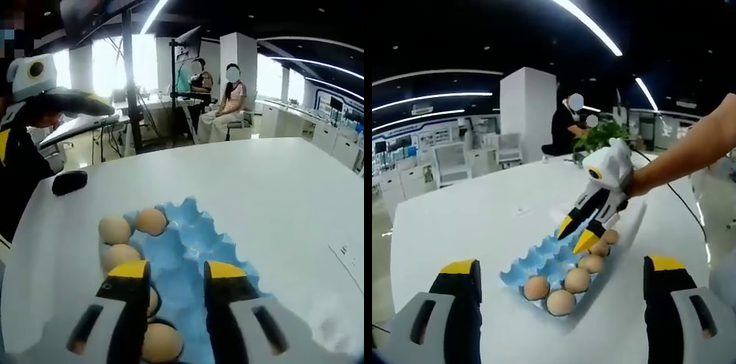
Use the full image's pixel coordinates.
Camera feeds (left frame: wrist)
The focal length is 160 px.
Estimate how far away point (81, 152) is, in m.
2.350
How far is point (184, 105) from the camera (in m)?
1.688
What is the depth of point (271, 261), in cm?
17.1
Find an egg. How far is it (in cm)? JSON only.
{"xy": [151, 220], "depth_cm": 18.4}
